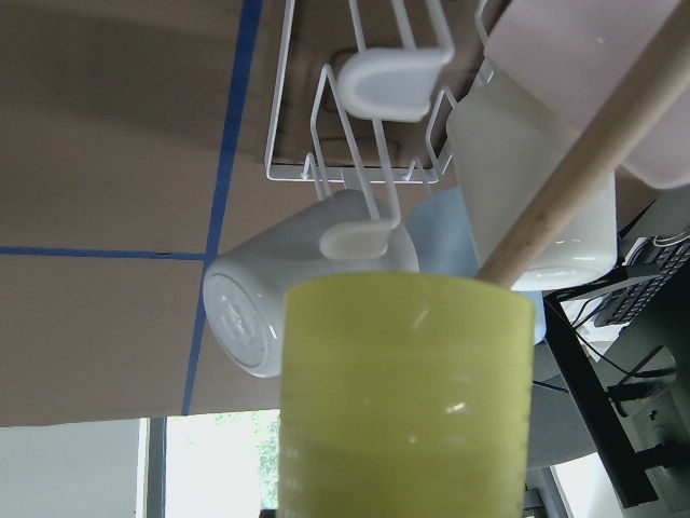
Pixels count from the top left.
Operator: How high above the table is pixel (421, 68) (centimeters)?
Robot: 16 cm
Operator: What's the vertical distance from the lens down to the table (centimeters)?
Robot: 26 cm
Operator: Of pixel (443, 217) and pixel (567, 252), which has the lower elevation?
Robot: pixel (443, 217)
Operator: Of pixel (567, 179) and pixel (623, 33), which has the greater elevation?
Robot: pixel (567, 179)
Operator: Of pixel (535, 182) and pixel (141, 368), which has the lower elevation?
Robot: pixel (141, 368)
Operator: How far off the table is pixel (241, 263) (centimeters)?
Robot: 14 cm
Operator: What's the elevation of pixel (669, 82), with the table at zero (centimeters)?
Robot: 17 cm
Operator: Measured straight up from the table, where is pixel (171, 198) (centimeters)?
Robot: 0 cm
